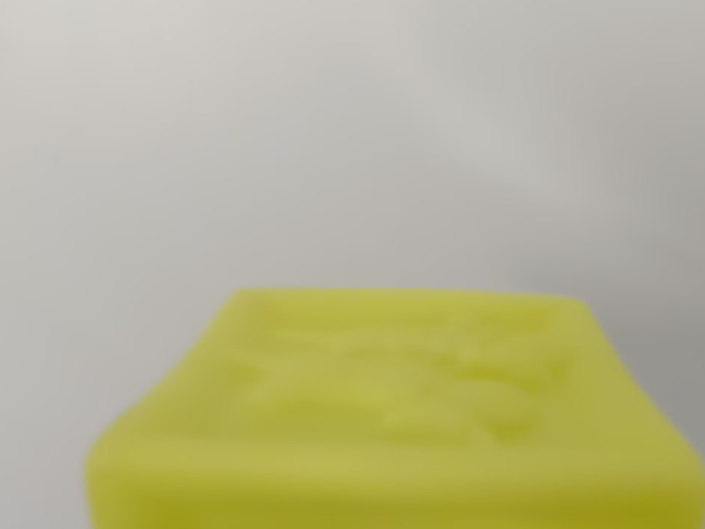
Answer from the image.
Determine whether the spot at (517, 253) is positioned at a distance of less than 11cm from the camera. Nope
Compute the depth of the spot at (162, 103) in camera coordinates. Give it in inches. Approx. 9.0in
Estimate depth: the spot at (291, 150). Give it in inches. Approx. 9.1in
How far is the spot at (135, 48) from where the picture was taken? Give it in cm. Approx. 22.6cm
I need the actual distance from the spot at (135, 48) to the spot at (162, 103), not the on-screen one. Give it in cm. Approx. 1.7cm
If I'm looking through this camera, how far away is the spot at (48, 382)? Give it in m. Approx. 0.253m
